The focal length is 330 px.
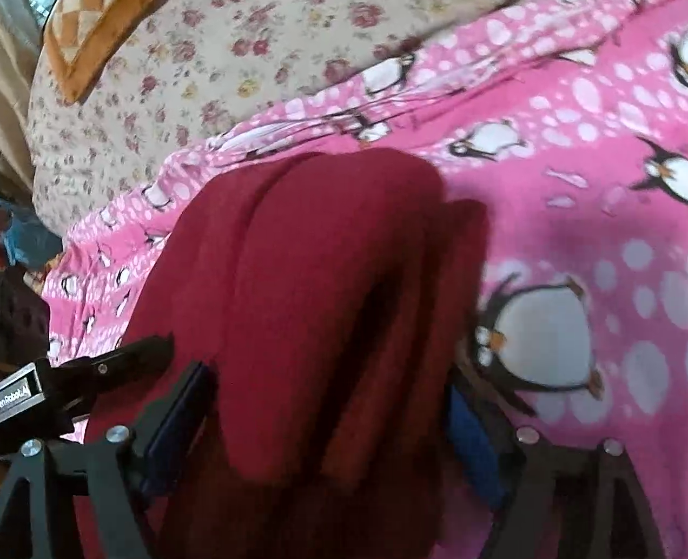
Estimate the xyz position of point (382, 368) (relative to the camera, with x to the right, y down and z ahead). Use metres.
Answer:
(0.012, 0.026, 0.095)

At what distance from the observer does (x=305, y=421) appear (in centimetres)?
8.7

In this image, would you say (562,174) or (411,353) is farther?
(562,174)

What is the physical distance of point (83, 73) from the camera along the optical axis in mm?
331

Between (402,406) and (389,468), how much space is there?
2.1 centimetres

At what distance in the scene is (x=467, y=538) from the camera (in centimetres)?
7.4

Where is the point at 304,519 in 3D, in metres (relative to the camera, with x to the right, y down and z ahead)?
(-0.011, 0.073, 0.081)

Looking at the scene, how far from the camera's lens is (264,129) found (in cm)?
27.8

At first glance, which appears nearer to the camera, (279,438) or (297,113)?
(279,438)

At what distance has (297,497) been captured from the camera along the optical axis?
0.282 feet

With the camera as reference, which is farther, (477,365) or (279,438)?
(477,365)

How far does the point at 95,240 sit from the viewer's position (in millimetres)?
523

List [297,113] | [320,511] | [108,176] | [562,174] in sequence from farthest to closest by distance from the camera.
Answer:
[108,176]
[297,113]
[562,174]
[320,511]

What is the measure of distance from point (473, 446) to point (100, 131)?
2.146ft

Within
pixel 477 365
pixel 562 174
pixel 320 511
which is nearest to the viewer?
pixel 320 511

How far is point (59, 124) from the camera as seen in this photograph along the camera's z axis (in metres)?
0.43

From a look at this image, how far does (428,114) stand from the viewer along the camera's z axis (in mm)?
230

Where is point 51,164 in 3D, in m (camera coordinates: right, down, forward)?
(-0.679, -0.274, 0.515)

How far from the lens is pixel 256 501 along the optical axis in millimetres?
83

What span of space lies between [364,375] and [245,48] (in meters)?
0.35

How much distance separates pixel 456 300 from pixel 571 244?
57 millimetres

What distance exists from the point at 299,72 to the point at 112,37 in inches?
12.85
